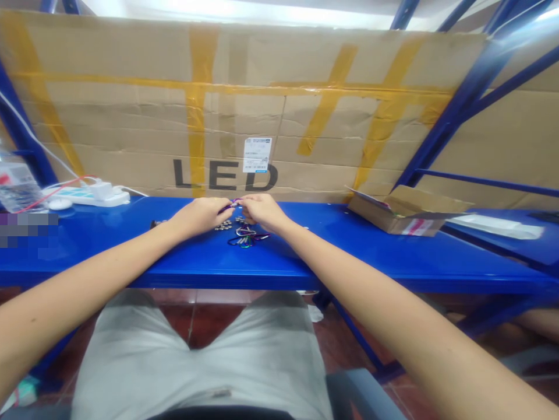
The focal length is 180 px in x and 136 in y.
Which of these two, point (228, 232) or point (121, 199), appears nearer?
point (228, 232)

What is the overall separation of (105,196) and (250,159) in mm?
433

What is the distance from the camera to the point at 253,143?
52.3 cm

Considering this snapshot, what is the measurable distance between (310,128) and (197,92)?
31.6cm

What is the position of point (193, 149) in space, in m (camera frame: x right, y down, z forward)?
(-0.248, -0.234, 0.492)

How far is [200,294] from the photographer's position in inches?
39.96

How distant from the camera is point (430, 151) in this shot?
66.9cm

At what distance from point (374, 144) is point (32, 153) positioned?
0.98 meters

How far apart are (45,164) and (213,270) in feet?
2.13

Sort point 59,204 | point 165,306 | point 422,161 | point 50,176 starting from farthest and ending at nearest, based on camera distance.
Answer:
point 165,306 → point 422,161 → point 50,176 → point 59,204

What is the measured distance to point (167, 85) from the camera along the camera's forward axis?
389 mm

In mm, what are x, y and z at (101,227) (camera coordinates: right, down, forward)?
(-514, 67, 423)

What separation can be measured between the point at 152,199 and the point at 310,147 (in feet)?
1.77

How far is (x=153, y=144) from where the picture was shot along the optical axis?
447 millimetres

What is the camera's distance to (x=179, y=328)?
801 mm

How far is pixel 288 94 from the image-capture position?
0.48 meters

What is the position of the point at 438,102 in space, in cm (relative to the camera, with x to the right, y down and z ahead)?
(38.8, -36.5, 60.1)

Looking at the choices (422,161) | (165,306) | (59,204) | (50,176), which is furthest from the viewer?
(165,306)

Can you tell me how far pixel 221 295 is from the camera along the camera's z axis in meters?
1.05

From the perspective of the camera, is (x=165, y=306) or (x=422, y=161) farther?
(x=165, y=306)

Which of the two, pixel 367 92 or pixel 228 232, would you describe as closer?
pixel 228 232

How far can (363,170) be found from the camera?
2.221 feet

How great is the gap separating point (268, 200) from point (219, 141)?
0.31m
